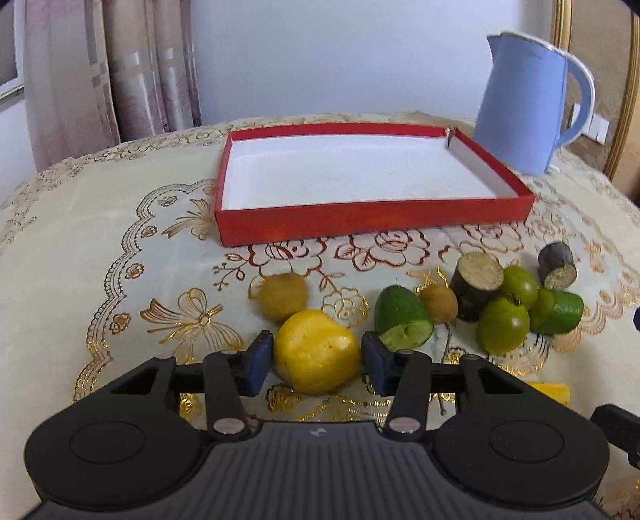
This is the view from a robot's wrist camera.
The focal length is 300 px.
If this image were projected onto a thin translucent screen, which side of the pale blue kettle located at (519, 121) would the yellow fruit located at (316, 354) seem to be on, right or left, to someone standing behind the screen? right
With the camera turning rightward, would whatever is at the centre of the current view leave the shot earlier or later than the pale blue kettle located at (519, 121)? earlier
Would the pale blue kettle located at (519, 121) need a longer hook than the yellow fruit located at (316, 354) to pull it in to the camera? yes
